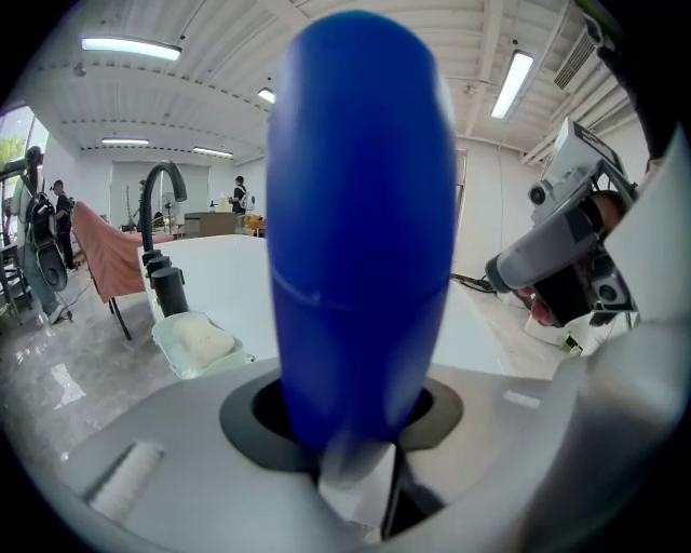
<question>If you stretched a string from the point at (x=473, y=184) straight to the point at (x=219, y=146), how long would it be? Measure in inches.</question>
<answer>267.3 in</answer>
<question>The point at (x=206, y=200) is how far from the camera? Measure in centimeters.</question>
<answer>456.8 cm</answer>
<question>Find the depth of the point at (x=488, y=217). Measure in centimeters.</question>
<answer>246.6 cm</answer>
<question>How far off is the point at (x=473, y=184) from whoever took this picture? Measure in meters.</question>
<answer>2.485 m</answer>
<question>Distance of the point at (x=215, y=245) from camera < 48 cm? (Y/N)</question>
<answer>N</answer>
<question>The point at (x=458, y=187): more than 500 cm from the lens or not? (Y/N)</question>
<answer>N</answer>
